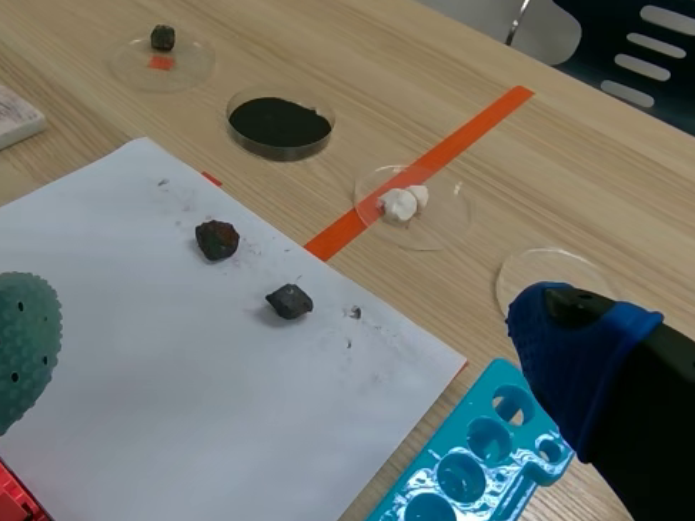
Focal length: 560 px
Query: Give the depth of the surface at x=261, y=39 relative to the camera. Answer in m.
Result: It's roughly 0.563 metres from the lens.
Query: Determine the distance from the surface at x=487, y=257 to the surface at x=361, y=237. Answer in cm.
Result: 9.3 centimetres or so.
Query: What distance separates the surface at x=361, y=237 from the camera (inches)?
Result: About 15.9 inches from the camera.
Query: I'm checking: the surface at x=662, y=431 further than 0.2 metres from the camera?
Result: no
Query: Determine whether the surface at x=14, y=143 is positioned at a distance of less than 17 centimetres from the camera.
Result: no
